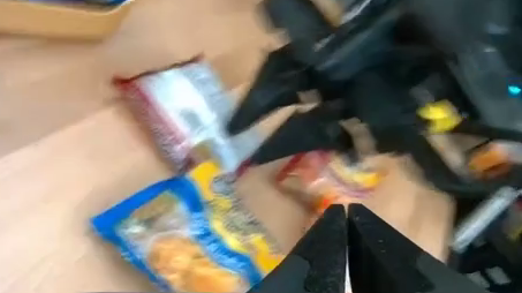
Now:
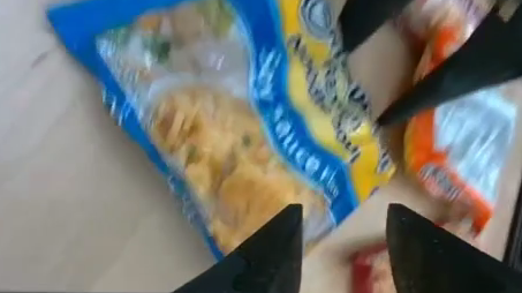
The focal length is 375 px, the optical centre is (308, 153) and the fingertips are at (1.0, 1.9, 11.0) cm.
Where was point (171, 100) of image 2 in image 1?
[155, 246]
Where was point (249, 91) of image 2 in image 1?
[191, 232]
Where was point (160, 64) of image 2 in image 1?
[147, 230]
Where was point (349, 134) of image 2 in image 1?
[248, 241]
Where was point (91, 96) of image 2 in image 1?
[113, 257]
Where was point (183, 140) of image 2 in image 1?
[164, 264]
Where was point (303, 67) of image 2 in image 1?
[217, 214]
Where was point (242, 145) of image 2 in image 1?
[193, 260]
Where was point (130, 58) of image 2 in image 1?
[132, 231]
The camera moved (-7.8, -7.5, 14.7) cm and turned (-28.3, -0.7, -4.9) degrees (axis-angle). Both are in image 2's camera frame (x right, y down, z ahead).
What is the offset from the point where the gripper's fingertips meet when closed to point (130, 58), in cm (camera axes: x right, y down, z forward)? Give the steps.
Same point in image 1: (132, 231)
Lens distortion: too large to triangulate
Estimated depth ≈ 13.7 cm
Right of the camera = (x - centre x) × depth / focal length = (130 - 308) × 13.7 / 375 = -6.5 cm
Down from the camera = (y - centre y) × depth / focal length = (58 - 153) × 13.7 / 375 = -3.5 cm
From the fingertips = (right, down, depth) - fingertips = (-6.5, -3.5, 13.7) - (1.0, 1.9, 11.0) = (-7.5, -5.4, 2.7) cm
Between the fingers? no
